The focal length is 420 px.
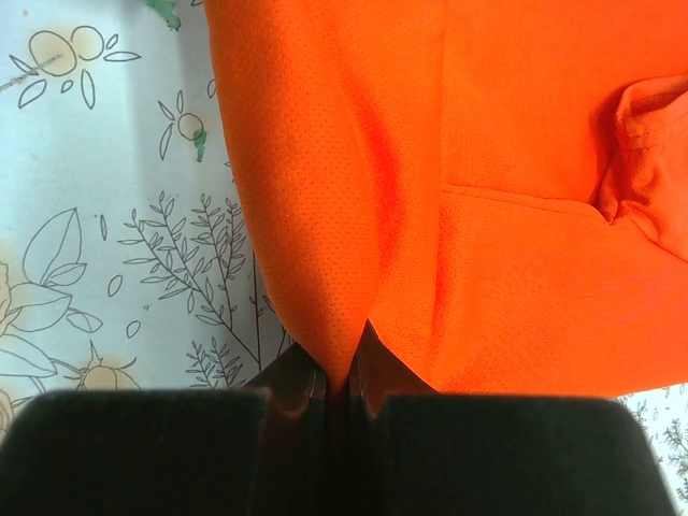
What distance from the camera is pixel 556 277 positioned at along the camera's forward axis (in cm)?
17.1

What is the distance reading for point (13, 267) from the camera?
126mm

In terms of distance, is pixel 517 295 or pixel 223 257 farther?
pixel 517 295

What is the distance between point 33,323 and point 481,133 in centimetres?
16.7

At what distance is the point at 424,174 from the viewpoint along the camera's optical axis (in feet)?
0.463

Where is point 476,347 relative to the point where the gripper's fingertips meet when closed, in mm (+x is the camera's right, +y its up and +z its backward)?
(52, -13, -12)

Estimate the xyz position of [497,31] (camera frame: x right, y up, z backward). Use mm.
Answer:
(59, 89, -161)

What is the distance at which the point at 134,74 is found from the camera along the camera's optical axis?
5.14 inches

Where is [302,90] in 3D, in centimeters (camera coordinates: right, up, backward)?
(-1.0, 4.1, -10.1)

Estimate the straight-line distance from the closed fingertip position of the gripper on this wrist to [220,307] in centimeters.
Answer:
4.2

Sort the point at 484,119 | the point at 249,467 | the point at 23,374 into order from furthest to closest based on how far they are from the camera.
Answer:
1. the point at 484,119
2. the point at 23,374
3. the point at 249,467

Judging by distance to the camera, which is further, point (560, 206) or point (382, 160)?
point (560, 206)

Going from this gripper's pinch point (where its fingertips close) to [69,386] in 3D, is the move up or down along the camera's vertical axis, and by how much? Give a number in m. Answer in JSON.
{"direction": "down", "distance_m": 0.021}

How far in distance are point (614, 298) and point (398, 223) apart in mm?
110

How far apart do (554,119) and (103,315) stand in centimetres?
18.8

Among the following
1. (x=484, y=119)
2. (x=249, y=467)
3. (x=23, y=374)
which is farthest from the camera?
(x=484, y=119)

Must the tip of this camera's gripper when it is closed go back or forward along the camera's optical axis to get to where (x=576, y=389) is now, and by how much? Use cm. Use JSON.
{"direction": "forward", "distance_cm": 2.6}

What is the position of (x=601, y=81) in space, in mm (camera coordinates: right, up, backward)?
(112, 79, -181)

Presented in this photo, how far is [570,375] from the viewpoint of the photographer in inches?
6.83

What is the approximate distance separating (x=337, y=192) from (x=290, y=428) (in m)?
0.067

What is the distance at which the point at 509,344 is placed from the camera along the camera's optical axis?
164 mm

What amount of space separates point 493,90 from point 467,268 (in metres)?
0.071

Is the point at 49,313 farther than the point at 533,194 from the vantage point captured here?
No

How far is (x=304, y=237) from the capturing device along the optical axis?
9.8cm

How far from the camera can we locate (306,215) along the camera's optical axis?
9.9cm

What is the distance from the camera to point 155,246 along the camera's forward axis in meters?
0.138

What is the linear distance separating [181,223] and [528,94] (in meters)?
0.144
